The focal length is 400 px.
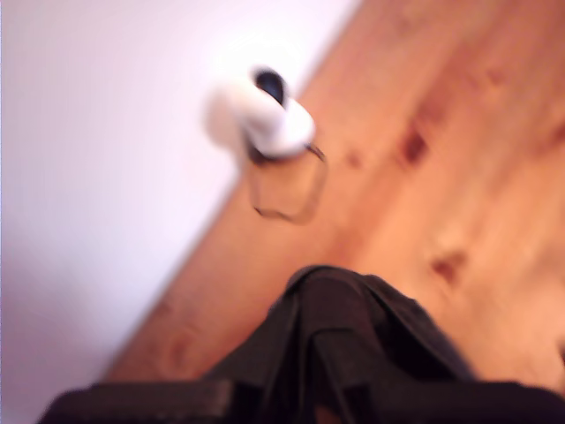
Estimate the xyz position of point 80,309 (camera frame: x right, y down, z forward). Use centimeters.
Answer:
(-26.0, 11.0, 49.3)

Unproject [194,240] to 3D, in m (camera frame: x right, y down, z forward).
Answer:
(-0.141, 0.030, 0.573)

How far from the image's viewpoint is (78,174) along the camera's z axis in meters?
0.434

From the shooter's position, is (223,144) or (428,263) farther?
(223,144)

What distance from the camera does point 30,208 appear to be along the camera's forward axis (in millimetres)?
413

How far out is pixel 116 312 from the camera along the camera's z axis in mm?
530

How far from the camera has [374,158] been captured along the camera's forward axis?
1.565ft

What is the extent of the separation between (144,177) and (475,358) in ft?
1.323

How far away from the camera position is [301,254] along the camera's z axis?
1.544ft

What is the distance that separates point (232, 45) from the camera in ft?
1.671

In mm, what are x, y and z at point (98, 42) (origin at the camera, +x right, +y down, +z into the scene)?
(-195, -178, 403)

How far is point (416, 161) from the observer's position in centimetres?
44.6

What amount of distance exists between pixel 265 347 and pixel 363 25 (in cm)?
60.7

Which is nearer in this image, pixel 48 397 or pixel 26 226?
pixel 26 226

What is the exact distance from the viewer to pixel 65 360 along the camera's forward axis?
505mm

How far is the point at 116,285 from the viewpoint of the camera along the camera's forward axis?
1.692 feet

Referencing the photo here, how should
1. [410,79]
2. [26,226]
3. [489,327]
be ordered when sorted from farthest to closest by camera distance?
1. [410,79]
2. [26,226]
3. [489,327]

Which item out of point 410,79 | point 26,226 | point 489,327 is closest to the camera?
point 489,327

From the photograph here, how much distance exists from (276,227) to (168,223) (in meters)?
0.149

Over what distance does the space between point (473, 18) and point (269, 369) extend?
1.790 feet

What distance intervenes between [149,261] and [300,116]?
0.279 metres

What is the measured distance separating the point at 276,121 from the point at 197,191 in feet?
0.486

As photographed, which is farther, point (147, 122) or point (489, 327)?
point (147, 122)
